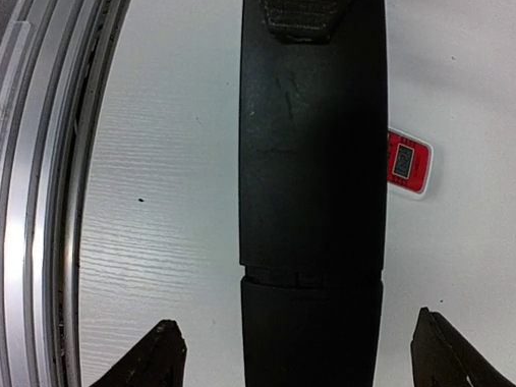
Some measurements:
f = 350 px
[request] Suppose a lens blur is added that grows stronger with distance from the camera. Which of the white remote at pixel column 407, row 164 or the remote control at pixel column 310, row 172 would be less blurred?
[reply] the remote control
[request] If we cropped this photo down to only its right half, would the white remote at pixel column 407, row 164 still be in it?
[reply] yes
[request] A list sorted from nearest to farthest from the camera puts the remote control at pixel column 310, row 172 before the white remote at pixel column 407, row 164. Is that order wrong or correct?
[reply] correct
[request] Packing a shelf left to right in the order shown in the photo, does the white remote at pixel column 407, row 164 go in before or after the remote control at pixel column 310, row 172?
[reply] after
